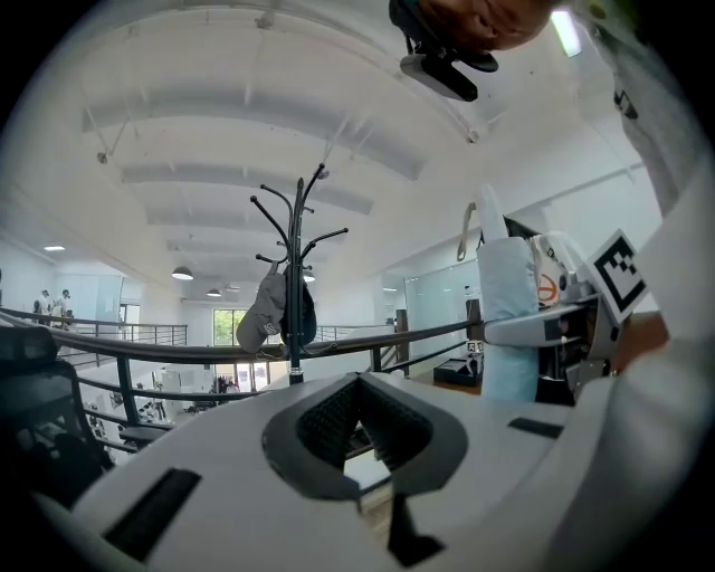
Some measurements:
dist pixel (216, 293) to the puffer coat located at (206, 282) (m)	No puffer coat in view
viewer distance to pixel (280, 165) (m)	2.52
Distance (pixel (458, 231), pixel (229, 293)) (m)	6.97
depth to the rail located at (222, 353) (m)	0.62
